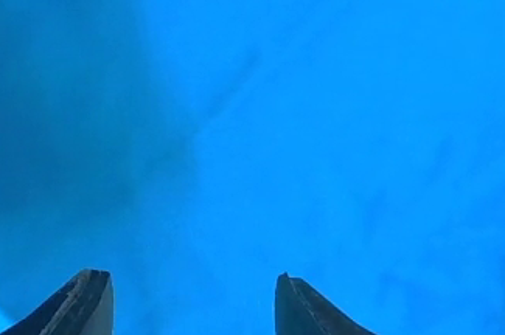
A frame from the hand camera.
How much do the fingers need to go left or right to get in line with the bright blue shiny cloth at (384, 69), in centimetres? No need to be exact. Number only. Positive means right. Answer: 6
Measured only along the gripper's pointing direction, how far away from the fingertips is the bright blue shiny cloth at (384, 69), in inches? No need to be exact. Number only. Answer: 3
